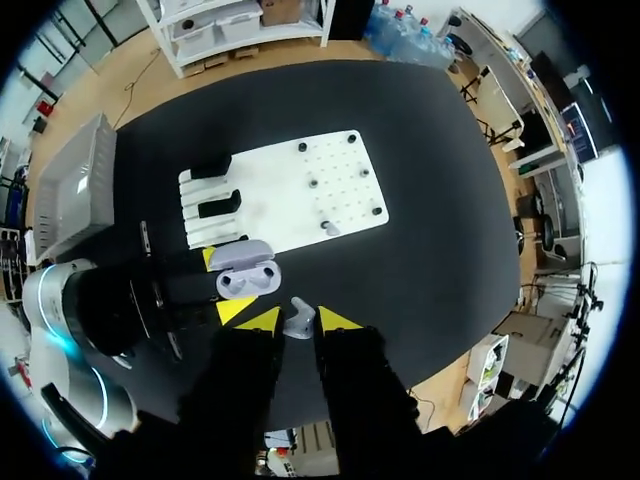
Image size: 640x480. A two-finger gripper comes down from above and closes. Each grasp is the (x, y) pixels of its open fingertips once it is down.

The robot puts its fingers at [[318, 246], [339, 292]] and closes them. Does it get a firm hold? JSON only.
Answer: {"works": false, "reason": "misses"}

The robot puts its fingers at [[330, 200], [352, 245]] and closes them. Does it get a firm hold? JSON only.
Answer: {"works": false, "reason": "slips"}

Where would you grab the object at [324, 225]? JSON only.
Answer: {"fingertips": [[316, 234], [340, 224]]}

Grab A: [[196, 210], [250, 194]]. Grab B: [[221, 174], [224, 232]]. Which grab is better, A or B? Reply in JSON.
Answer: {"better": "A", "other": "blocked"}

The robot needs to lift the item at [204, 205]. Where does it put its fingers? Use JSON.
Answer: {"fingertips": [[196, 218], [253, 202]]}

